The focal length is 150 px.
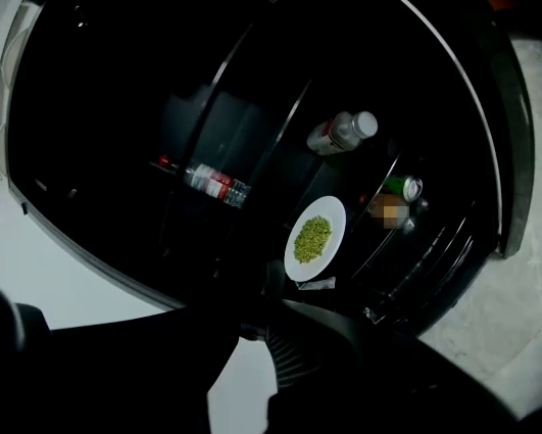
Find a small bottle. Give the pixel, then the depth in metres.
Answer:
(217, 183), 0.332 metres

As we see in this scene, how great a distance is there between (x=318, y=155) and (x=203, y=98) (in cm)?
31.9

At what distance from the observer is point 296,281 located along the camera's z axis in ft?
0.78

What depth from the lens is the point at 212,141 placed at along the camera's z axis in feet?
1.13

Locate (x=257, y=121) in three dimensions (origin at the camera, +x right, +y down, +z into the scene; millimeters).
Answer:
(-27, -230, 337)

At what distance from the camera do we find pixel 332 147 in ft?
0.93

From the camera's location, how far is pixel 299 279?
0.23 m

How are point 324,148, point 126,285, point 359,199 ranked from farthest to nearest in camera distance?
point 359,199 → point 324,148 → point 126,285

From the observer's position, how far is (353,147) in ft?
0.81

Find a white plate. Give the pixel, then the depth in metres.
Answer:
(328, 215), 0.247 metres

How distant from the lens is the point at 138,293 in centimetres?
12.0

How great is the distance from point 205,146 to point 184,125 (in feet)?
0.27

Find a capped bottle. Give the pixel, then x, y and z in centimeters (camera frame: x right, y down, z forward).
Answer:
[341,131], at (12.1, -14.3, 23.6)

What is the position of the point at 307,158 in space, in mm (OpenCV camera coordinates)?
(94, -146, 377)

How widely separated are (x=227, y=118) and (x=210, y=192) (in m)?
0.18

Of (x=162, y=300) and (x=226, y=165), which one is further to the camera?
(x=226, y=165)

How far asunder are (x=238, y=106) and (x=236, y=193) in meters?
0.21

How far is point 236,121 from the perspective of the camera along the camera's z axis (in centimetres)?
33.3

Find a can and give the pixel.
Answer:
(402, 187)

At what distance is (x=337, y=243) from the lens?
0.20 metres

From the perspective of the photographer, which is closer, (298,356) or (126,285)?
(298,356)

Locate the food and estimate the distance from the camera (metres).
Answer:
(310, 238), 0.262 metres
